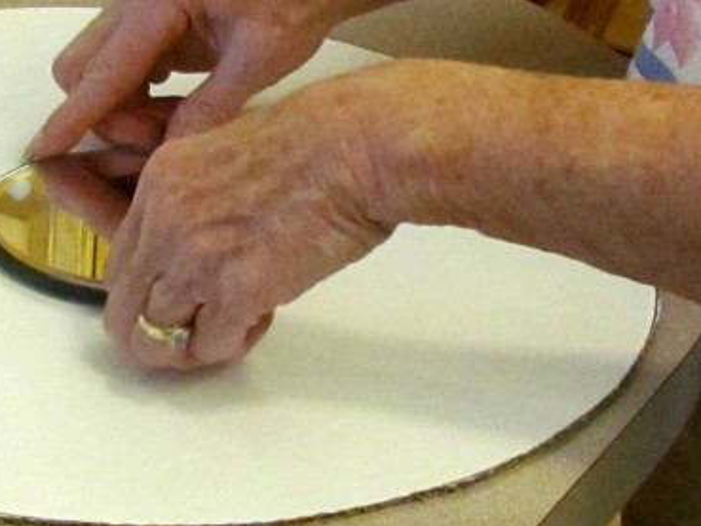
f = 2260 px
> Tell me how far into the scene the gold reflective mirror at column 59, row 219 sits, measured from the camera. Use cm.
91.0
